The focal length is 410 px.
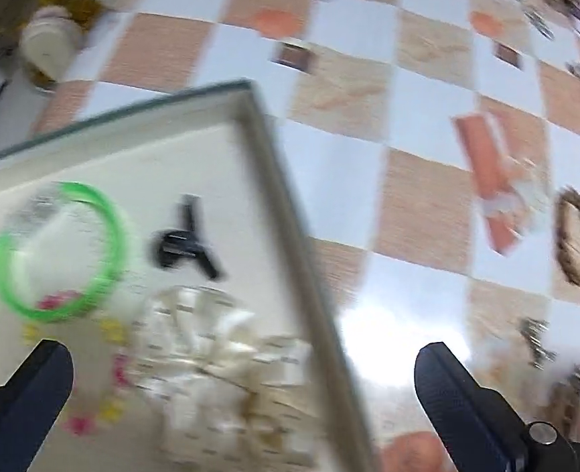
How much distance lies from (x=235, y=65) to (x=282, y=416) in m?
0.205

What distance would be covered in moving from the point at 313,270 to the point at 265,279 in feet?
0.108

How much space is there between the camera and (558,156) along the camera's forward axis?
9.97 inches

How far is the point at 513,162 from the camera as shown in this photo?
24.7cm

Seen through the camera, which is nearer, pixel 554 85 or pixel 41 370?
pixel 41 370

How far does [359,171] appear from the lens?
0.235 metres

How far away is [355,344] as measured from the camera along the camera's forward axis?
0.208 meters

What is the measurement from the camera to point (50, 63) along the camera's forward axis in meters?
0.723

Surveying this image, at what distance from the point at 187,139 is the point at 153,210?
1.83 inches

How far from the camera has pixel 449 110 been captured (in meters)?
0.254

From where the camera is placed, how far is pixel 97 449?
173 mm

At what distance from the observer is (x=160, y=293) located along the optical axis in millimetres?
194

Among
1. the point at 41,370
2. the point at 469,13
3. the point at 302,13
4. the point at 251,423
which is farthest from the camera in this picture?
the point at 469,13

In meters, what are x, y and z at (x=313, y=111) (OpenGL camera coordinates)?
(0.015, 0.075, -0.243)

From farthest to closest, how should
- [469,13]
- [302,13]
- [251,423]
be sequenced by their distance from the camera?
1. [469,13]
2. [302,13]
3. [251,423]

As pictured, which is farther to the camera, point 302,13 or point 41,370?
point 302,13

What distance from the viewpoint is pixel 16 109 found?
83.7cm

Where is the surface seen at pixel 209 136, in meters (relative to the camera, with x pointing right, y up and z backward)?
(-0.045, 0.057, -0.227)

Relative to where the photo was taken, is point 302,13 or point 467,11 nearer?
point 302,13

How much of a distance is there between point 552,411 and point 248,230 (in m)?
0.219

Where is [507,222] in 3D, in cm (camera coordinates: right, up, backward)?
(13.7, 0.7, -23.4)

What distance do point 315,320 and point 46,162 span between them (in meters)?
0.170

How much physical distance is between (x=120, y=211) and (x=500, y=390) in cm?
23.7
